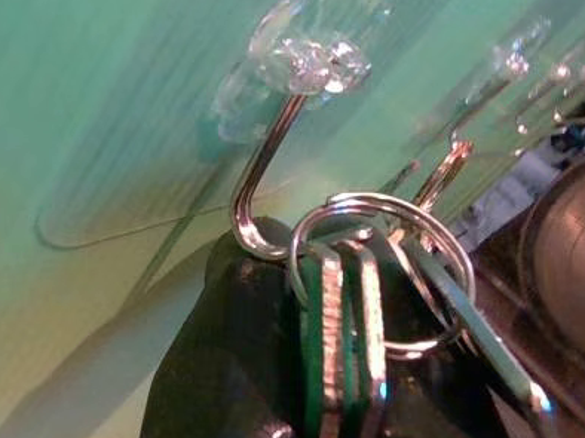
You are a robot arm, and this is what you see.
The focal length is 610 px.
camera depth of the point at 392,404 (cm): 6
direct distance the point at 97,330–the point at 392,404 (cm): 6
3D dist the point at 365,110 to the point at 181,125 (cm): 5
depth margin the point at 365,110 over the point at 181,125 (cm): 4
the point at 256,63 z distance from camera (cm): 7
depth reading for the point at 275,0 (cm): 7
